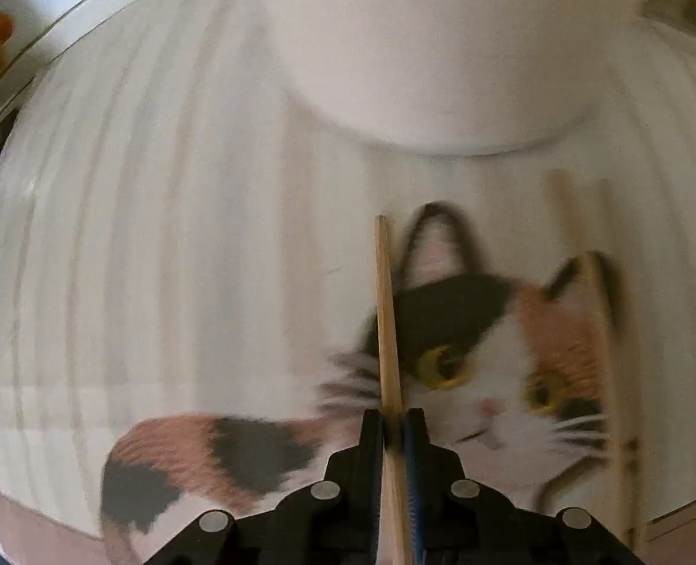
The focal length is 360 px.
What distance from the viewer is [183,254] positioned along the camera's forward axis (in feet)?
0.485

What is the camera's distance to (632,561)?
0.113 ft

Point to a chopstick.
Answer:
(390,338)

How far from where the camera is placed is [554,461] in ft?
0.329

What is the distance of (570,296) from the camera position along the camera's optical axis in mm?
116

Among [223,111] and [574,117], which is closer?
[574,117]

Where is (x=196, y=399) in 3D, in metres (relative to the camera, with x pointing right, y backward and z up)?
(-0.063, -0.132, -0.045)

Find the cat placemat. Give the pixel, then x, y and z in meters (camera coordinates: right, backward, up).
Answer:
[199,455], at (-0.063, -0.126, -0.068)

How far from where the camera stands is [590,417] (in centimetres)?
10.1

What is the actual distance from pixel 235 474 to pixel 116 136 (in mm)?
205

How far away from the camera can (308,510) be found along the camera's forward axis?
0.062m

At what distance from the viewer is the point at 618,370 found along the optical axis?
105 mm

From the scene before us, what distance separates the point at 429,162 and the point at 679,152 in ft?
0.464

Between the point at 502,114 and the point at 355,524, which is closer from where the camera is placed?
the point at 355,524

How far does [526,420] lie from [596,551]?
0.231ft

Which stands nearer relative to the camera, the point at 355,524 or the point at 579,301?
the point at 355,524

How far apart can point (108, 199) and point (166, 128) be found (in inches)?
1.99

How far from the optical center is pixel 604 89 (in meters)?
0.135

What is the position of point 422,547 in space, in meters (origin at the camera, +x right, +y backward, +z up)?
(0.013, -0.056, -0.052)
